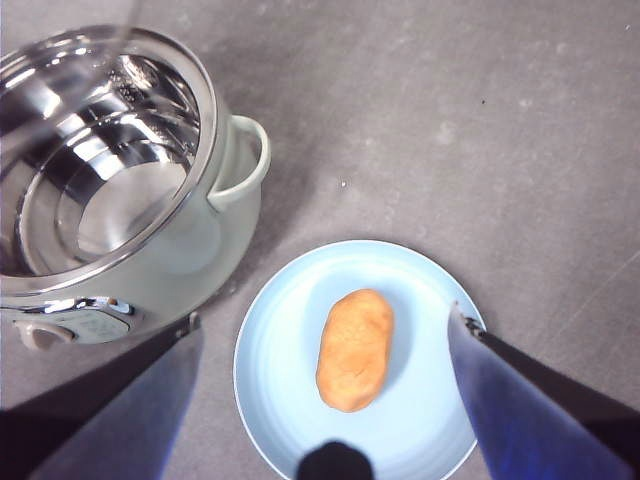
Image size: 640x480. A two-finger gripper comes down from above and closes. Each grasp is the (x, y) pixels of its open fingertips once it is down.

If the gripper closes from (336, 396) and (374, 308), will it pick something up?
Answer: No

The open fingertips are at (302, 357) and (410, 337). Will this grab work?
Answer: Yes

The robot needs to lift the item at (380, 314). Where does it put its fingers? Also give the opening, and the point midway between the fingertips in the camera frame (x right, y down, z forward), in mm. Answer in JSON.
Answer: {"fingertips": [[310, 345], [404, 356]], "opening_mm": 73, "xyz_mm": [22, 87, 350]}

